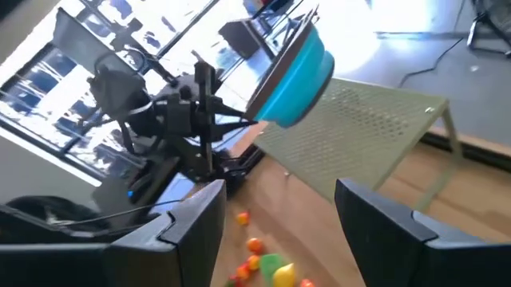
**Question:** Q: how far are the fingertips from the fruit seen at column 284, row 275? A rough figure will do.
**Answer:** around 45 cm

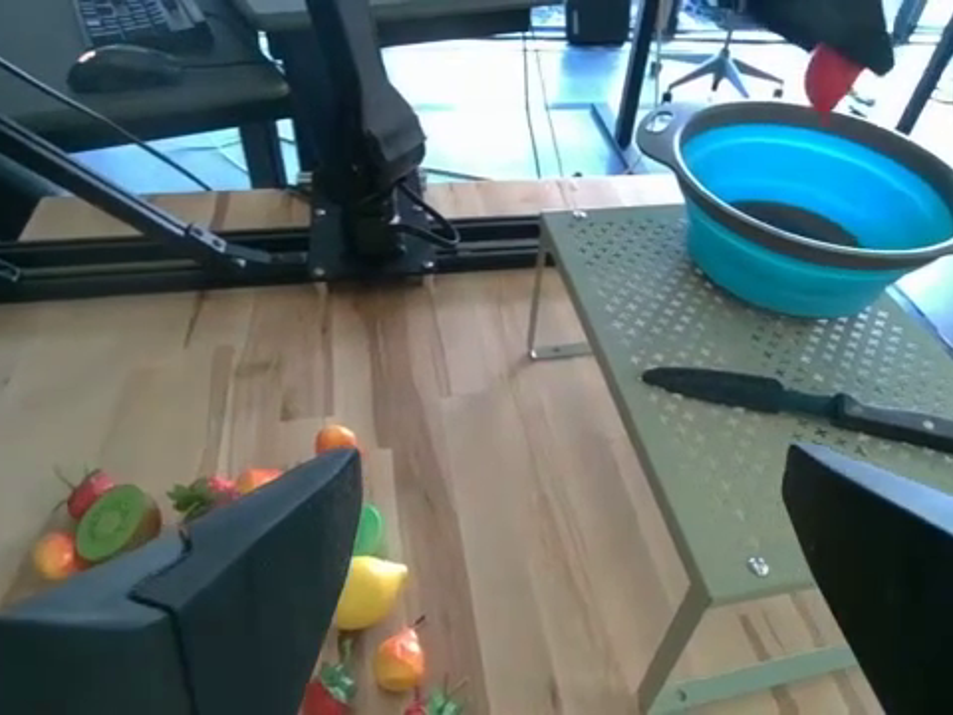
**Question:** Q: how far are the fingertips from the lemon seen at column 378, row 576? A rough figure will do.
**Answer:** around 33 cm

